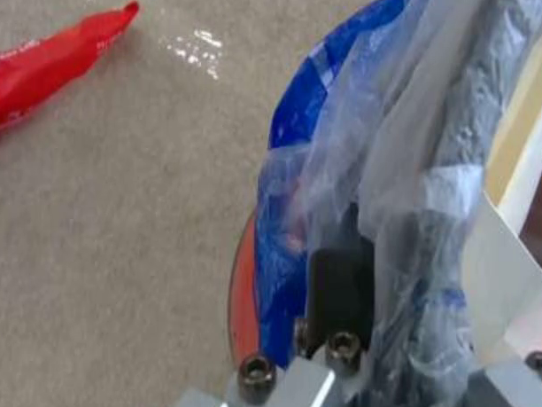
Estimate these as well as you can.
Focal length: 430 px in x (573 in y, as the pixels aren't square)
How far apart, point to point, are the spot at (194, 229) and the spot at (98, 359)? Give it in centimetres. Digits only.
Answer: 11.7
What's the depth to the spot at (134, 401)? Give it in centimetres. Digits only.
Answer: 37.1
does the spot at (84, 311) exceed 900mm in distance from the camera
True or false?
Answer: false
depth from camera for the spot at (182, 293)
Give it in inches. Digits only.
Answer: 16.0
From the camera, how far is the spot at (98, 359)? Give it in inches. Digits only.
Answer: 14.7
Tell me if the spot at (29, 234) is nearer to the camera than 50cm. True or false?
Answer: true
